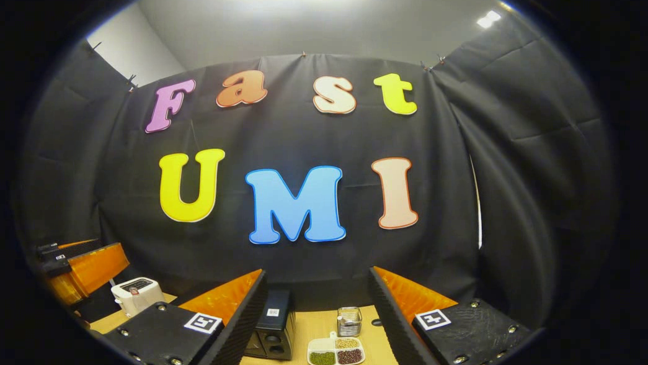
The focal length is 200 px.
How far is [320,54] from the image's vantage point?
3.005 feet

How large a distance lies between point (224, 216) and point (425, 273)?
857 millimetres

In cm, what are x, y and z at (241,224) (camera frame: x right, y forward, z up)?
(-29.0, 64.6, -16.6)

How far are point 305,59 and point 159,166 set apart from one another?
941mm

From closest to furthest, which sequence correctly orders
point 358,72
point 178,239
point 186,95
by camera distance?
1. point 178,239
2. point 186,95
3. point 358,72

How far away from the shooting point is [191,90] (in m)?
0.73

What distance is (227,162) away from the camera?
0.68m

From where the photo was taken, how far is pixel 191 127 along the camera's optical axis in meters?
0.69

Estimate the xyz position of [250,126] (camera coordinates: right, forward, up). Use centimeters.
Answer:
(-29.0, 72.7, 25.6)

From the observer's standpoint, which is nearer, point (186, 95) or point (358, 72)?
point (186, 95)

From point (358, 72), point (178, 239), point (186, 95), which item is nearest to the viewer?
point (178, 239)

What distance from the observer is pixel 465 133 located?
2.650ft

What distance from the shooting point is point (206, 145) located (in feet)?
2.24

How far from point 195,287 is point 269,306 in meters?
0.41

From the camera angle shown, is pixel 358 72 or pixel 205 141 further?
pixel 358 72

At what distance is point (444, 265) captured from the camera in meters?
0.69

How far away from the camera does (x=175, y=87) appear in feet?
2.37

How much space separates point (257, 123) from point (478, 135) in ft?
3.37

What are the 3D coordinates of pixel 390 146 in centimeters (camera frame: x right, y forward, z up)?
(28.0, 79.6, 17.1)

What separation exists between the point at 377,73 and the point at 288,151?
2.381 feet

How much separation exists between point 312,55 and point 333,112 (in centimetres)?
49.4

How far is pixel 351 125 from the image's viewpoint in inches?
31.19
